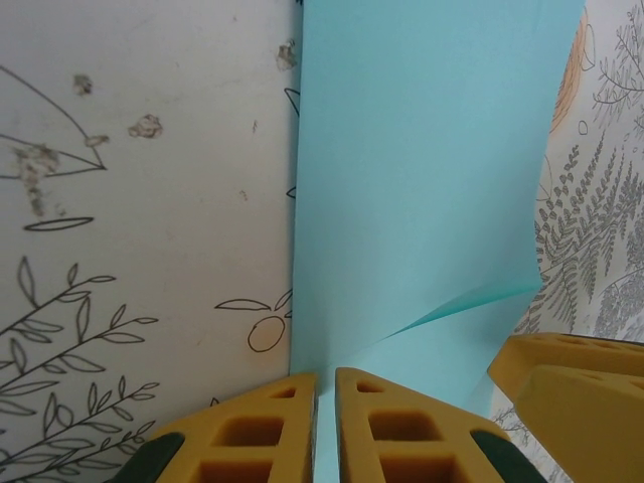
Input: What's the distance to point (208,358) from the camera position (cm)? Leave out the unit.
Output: 7.5
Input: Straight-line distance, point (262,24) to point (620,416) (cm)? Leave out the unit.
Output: 11.3
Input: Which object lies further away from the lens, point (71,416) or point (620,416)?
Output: point (620,416)
